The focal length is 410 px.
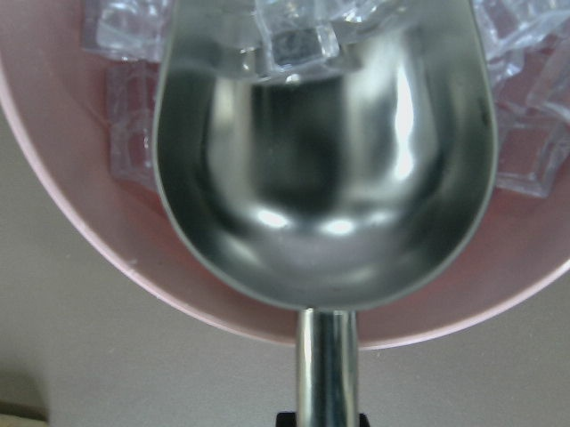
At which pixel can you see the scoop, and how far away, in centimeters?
(324, 152), 12.6 centimeters

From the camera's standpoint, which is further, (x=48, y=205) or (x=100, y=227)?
(x=48, y=205)

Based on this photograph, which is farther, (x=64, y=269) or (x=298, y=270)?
(x=64, y=269)

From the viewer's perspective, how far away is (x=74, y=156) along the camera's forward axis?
5.25 inches

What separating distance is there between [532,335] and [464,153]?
0.560 feet

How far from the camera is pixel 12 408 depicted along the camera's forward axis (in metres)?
0.22

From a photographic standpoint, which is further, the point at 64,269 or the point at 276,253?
the point at 64,269

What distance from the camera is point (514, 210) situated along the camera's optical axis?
0.15 m

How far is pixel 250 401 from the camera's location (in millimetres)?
227

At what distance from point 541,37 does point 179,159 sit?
13.5 cm

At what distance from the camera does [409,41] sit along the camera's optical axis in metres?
0.13

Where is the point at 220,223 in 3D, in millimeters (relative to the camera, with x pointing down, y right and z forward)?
(3, -19, 121)

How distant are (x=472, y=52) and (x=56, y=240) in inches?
7.99

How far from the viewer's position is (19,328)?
0.21 meters

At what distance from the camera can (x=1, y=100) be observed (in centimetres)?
11.5

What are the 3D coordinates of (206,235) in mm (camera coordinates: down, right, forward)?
(7, -23, 118)

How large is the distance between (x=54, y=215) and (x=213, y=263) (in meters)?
0.14

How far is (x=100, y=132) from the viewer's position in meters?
0.15
